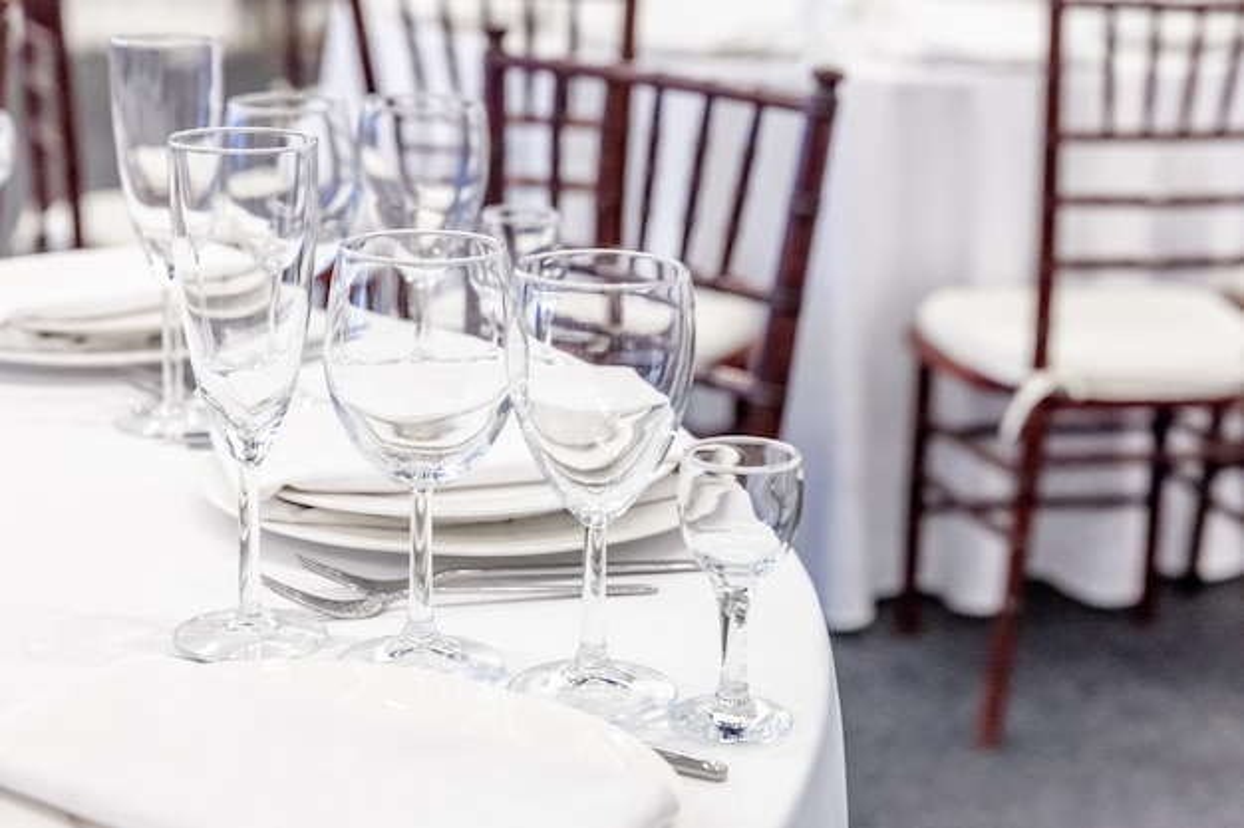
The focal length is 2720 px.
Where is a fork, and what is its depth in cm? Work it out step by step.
Location: (489, 574)
Opposite edges: (303, 566), (696, 566)
Size in the image = 696 - 303 = 393 px
Actual size ~ 17.9 cm
Depth = focal length * actual size / size in the image = 2720 * 17.9 / 393 = 123.9 cm
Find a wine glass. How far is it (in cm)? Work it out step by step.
Location: (245, 338)
Opposite edges: (241, 132), (253, 656)
Size in the image = sqrt((253 - 241)**2 + (656 - 132)**2) = 524 px
Actual size ~ 22.5 cm
Depth = focal length * actual size / size in the image = 2720 * 22.5 / 524 = 116.8 cm
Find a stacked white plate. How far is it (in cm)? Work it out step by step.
Location: (458, 511)
Opposite edges: (203, 479), (676, 523)
Size in the image = sqrt((676 - 203)**2 + (523 - 479)**2) = 475 px
Actual size ~ 22.4 cm
Depth = focal length * actual size / size in the image = 2720 * 22.4 / 475 = 128.3 cm
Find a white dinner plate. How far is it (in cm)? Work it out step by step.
Location: (460, 533)
Opposite edges: (209, 501), (670, 529)
Size in the image = sqrt((670 - 209)**2 + (529 - 501)**2) = 462 px
Actual size ~ 21.6 cm
Depth = focal length * actual size / size in the image = 2720 * 21.6 / 462 = 127.2 cm
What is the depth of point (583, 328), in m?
1.11
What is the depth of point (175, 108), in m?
1.54
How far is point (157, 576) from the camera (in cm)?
122.9
